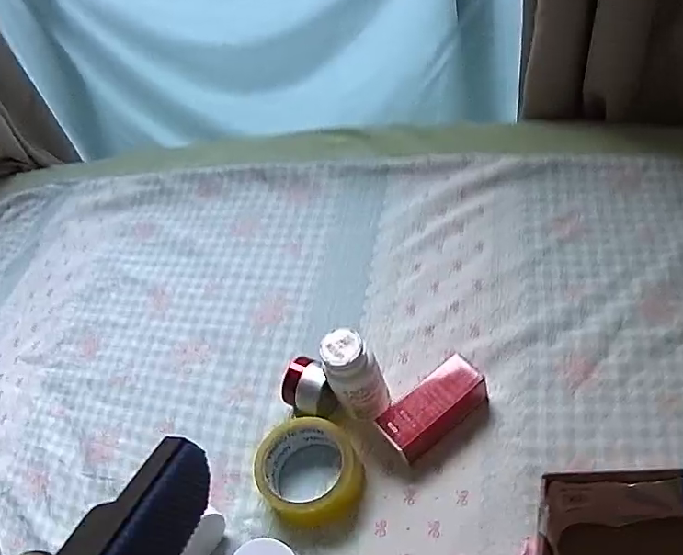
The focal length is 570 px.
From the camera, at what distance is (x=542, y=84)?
79.7cm

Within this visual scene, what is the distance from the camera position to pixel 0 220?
0.982m

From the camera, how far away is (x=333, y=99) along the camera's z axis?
1.107 meters

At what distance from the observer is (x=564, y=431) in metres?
0.482

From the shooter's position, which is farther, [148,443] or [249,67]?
[249,67]

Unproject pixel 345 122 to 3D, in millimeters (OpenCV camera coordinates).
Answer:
(2, -320, 1141)

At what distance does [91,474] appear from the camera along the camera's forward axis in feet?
1.886

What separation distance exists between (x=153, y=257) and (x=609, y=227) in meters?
0.621

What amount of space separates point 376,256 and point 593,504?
0.397 metres

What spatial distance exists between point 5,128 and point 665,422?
1289mm

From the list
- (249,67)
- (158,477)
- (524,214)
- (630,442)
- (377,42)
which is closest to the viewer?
(158,477)

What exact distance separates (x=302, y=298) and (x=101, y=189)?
50.1 centimetres

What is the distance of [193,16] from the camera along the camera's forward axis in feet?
3.358

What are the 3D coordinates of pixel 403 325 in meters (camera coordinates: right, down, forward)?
(0.067, 0.053, 0.612)

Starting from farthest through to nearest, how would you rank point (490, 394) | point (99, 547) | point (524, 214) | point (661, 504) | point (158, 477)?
point (524, 214), point (490, 394), point (661, 504), point (158, 477), point (99, 547)

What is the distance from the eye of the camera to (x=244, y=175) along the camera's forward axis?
85.6cm

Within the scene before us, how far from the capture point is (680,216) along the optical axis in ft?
1.993

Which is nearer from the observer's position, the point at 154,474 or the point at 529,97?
the point at 154,474

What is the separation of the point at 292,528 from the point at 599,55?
744 mm

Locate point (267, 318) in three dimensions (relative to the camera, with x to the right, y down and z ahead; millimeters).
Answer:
(-88, 48, 666)

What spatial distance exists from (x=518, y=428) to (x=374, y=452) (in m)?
0.140

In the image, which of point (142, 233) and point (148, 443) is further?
point (142, 233)

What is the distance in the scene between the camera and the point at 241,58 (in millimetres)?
1078
